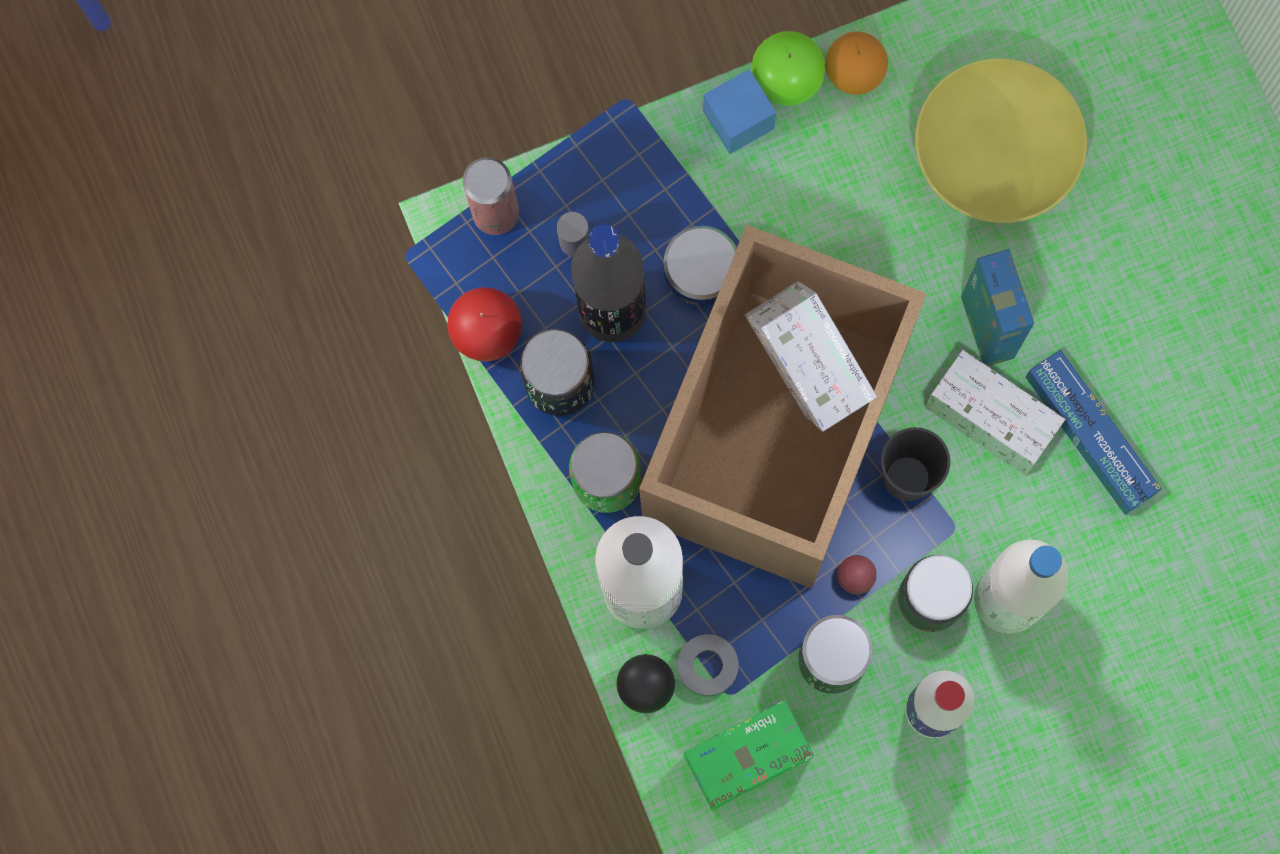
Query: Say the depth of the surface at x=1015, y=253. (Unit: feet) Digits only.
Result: 9.4
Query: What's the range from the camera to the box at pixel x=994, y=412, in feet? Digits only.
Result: 9.0
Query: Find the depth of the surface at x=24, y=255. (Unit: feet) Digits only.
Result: 12.5
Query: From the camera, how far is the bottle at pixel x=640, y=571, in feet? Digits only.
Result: 8.3
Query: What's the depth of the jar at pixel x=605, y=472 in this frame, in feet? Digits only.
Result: 8.9
